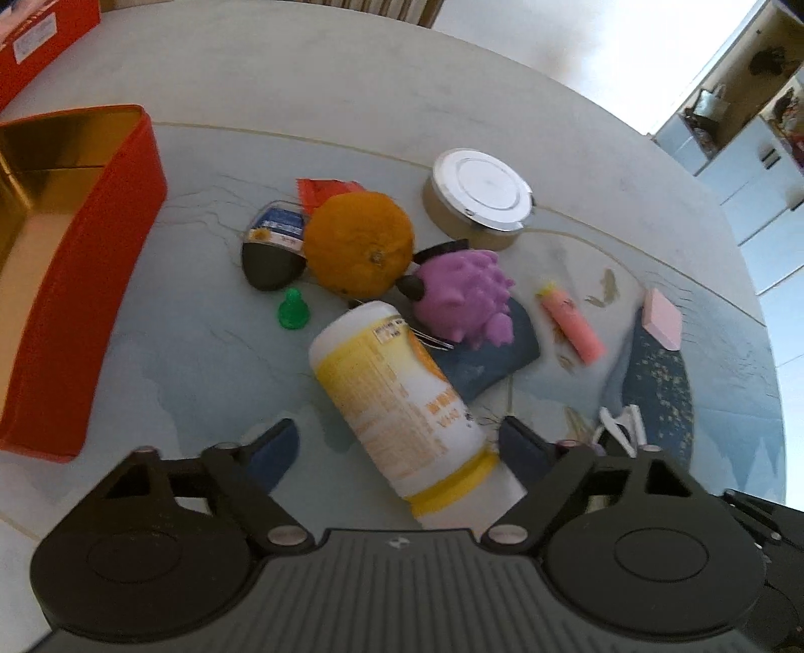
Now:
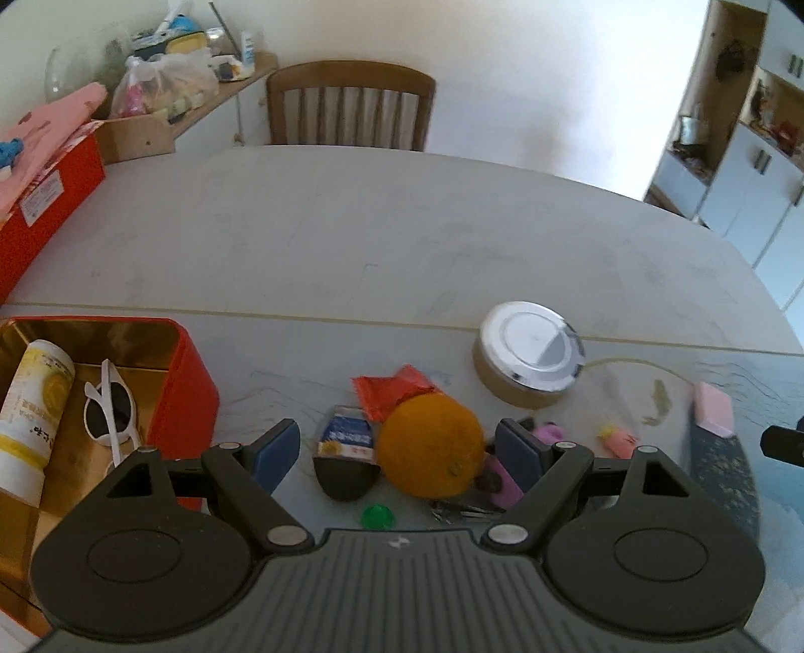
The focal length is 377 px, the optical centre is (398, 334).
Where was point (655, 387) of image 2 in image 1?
[605, 274]
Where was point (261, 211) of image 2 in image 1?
[249, 48]
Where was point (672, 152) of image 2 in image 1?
[682, 117]
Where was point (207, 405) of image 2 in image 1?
[155, 192]
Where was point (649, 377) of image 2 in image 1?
[601, 264]
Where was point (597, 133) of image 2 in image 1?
[611, 68]
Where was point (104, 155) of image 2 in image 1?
[102, 3]
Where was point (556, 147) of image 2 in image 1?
[565, 69]
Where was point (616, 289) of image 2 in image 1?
[585, 181]
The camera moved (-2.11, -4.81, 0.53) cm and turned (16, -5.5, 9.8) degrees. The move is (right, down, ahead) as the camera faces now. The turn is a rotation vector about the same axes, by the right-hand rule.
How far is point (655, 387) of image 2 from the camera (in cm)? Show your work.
Same point in image 1: (605, 274)
Lens distortion: too large to triangulate
Depth ≈ 25.4 cm
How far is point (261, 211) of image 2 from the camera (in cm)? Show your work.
Same point in image 1: (249, 48)
Lens distortion: too large to triangulate
Depth ≈ 35.3 cm
